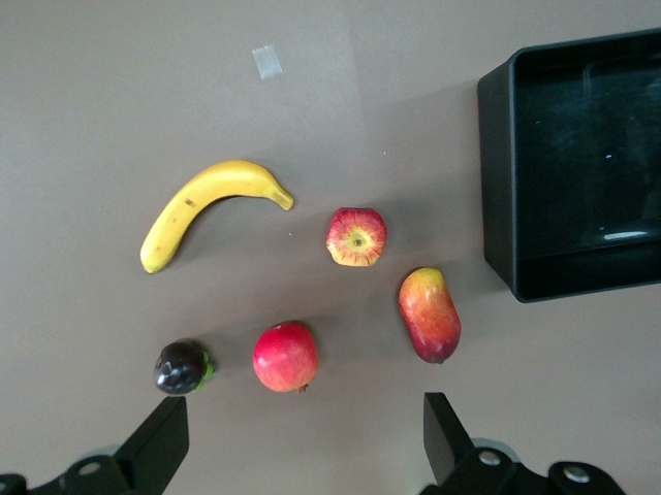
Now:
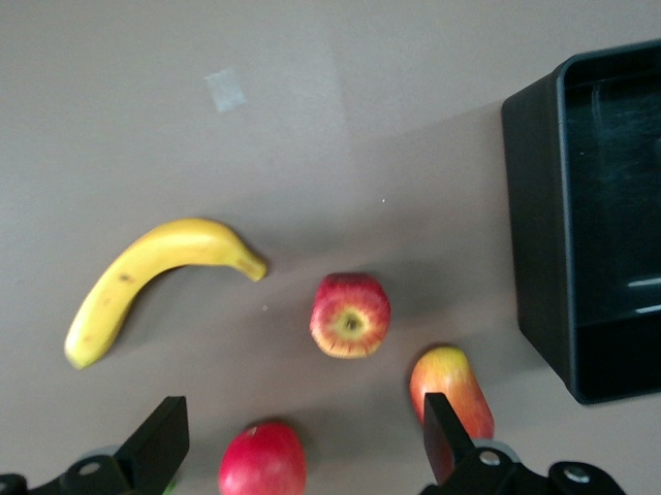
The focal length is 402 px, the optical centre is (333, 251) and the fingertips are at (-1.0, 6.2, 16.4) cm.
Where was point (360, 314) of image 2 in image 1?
[364, 234]
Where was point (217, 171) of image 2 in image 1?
[258, 125]
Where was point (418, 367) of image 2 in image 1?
[406, 282]
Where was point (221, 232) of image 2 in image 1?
[261, 171]
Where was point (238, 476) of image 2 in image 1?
[268, 356]
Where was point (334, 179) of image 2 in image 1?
[347, 135]
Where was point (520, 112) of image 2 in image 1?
[487, 89]
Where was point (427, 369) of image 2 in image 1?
[412, 283]
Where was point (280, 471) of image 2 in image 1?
[299, 353]
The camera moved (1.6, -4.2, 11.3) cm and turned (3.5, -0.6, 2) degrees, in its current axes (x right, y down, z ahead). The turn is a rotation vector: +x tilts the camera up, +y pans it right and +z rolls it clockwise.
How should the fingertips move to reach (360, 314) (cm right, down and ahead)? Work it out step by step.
In image 1: (364, 234)
Lens distortion: small
With the camera's turn undone = (364, 234) rotated by (-3.5, 0.6, -2) degrees = (368, 257)
Shift in y = 257 - 314 = -57 px
Pixels from centre = 257 - 251 = 6 px
Depth = (focal length · move down - pixels from centre · move ahead) / shift = (402 · (-4.2) - 6 · 11.3) / (-57) = (-1688.4 - 67.8) / (-57) = -1756.2 / (-57) = 30.8 cm
Right of the camera = (x - centre x) · depth / focal length = (360 - 333) · 30.8 / 402 = 2.1 cm
Down from the camera = (y - centre y) · depth / focal length = (314 - 251) · 30.8 / 402 = 4.8 cm
From the fingertips = (right, down, depth) - fingertips = (2.1, 4.8, 30.8) - (-1.0, 6.2, 16.4) = (3.1, -1.4, 14.4) cm
Between the fingers? no
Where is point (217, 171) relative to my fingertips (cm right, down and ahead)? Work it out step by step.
In image 1: (258, 125)
Lens distortion: small
With the camera's turn undone = (258, 125) rotated by (-3.5, 0.6, -2) degrees = (260, 154)
Shift in x = 260 - 217 = 43 px
Pixels from centre = 260 - 333 = -73 px
Depth = (focal length · move right - pixels from centre · move ahead) / shift = (402 · 1.6 - (-73) · 11.3) / 43 = (643.2 - (-824.9)) / 43 = 1468.1 / 43 = 34.1 cm
Right of the camera ≈ -10.0 cm
Down from the camera ≈ -6.9 cm
From the fingertips = (right, down, depth) - fingertips = (-10.0, -6.9, 34.1) - (-1.0, 6.2, 16.4) = (-9.0, -13.1, 17.7) cm
Between the fingers? no
